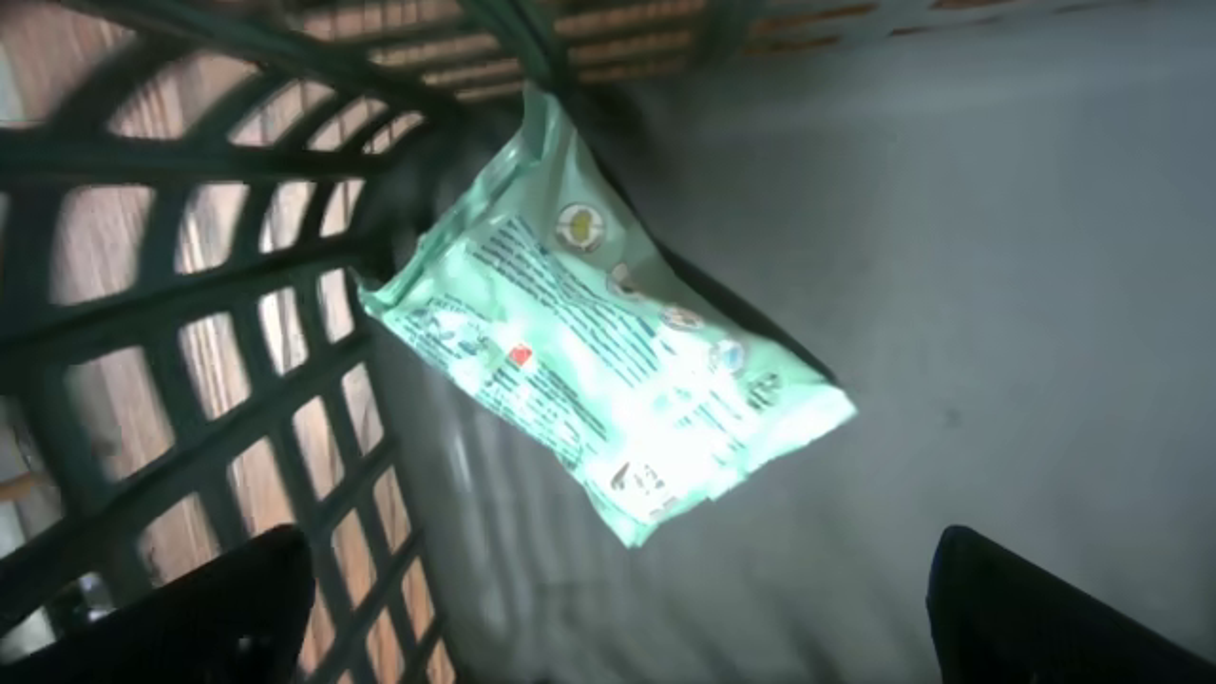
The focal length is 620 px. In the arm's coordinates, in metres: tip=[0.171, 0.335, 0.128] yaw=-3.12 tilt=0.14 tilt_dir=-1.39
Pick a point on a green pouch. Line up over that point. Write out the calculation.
Green pouch: pixel (538, 303)
Going straight down, the gripper lands at: (614, 372)
Offset right in the image ≈ -0.021 m
Offset up in the image ≈ 0.020 m
Image right, in the arm's axes = (cos(yaw), sin(yaw)) = (cos(-3.12), sin(-3.12)) = (-1.000, -0.022)
Image up, in the arm's axes = (-sin(yaw), cos(yaw)) = (0.022, -1.000)
Move = offset right × image right + offset up × image up = -0.021 × (-1.000, -0.022) + 0.020 × (0.022, -1.000) = (0.021, -0.020) m
Goal = tip + move = (0.171, 0.335) + (0.021, -0.020) = (0.192, 0.315) m
Distance to move = √(0.021² + (-0.020)²) = 0.029 m
Lined up before moving (within 0.02 m)? 0.029 ≥ 0.02, so no
